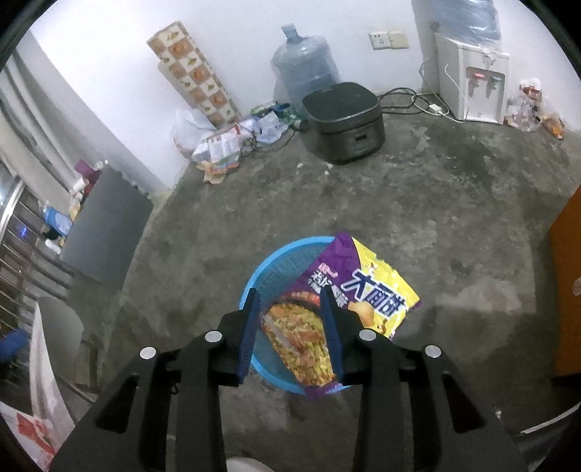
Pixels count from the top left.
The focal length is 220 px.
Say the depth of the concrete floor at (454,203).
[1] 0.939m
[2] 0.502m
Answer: 2
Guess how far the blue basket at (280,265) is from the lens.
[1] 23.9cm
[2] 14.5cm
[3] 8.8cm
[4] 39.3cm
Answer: 4
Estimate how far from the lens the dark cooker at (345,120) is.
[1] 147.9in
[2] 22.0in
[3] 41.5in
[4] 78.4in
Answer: 2
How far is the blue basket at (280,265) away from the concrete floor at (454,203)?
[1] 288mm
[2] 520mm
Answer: 2
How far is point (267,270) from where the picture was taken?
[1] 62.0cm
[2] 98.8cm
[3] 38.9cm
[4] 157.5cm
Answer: 3
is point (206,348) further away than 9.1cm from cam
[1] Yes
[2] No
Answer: 2
